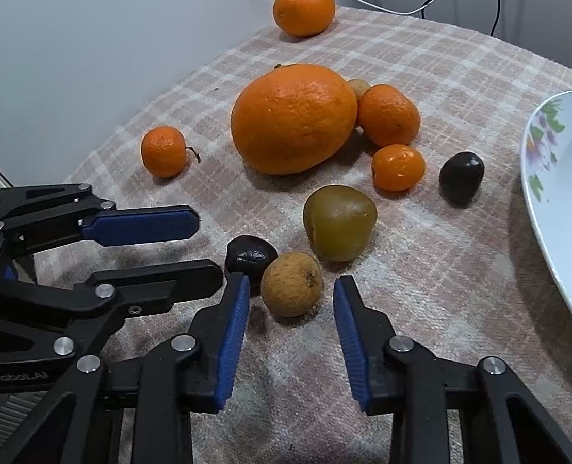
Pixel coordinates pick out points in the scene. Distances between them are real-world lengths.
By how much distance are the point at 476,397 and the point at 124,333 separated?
16.4 cm

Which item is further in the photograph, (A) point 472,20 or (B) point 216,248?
(A) point 472,20

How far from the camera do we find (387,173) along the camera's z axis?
5.99 inches

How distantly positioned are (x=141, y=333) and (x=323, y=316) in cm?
9.6

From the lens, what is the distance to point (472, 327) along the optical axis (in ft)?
0.363

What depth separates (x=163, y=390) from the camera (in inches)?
2.48

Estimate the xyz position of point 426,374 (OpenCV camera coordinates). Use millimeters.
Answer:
(35, 36, 68)

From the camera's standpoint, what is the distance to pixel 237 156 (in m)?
0.210

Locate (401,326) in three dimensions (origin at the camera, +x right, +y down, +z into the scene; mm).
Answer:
(47, 40, 121)

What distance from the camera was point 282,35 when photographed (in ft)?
1.070

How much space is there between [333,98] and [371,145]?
4.8 centimetres

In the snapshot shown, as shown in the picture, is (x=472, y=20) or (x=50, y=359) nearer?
(x=50, y=359)

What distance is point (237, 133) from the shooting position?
0.554 feet

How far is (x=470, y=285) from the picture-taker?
121 millimetres

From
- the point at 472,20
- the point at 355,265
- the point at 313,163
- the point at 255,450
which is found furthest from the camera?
the point at 472,20

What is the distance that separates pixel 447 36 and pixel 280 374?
0.315 meters

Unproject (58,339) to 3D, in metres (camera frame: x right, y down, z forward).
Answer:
(-0.071, 0.036, 0.077)

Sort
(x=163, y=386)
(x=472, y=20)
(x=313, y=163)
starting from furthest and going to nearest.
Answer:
1. (x=472, y=20)
2. (x=313, y=163)
3. (x=163, y=386)

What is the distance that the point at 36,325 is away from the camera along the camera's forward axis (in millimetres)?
85

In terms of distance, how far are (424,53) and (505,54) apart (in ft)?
0.264

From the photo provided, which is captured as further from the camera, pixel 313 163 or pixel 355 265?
pixel 313 163

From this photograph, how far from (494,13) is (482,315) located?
1.491ft

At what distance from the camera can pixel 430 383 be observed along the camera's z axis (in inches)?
2.56
